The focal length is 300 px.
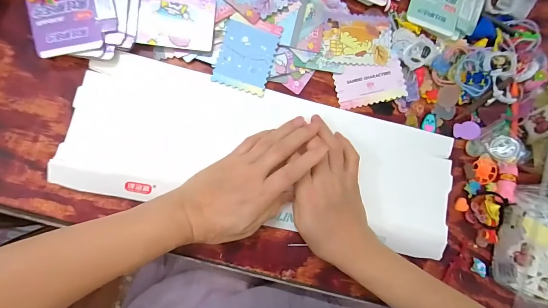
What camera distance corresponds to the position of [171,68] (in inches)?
13.73

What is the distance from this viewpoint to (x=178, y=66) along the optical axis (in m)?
0.350

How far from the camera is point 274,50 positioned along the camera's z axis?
14.14 inches

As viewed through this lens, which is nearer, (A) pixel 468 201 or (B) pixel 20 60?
(B) pixel 20 60

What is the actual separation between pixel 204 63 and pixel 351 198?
0.745ft

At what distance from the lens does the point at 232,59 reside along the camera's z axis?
352mm

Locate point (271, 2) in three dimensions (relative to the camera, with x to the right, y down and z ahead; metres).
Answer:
(-0.003, -0.180, 0.359)

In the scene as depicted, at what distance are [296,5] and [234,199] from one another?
0.245 m

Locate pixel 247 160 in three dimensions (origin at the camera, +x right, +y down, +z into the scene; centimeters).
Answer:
(-2.7, 0.7, 31.3)

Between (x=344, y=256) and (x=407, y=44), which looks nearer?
(x=344, y=256)

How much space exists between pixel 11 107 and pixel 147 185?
0.165 m

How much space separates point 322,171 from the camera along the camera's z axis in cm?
32.9

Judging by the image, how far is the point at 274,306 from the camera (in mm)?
385

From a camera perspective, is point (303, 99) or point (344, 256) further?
point (303, 99)

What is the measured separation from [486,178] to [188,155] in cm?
38.1

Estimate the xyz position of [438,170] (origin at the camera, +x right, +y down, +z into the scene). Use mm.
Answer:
(210, 20, 387)

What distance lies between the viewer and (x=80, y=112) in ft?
1.073

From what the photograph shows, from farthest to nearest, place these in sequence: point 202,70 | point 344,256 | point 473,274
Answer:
point 473,274 → point 202,70 → point 344,256

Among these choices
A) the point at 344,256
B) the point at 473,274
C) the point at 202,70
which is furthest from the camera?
the point at 473,274

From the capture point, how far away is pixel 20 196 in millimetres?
318

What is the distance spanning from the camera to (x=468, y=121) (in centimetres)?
39.6

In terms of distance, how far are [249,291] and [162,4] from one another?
0.368m

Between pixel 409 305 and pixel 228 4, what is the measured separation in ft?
1.236
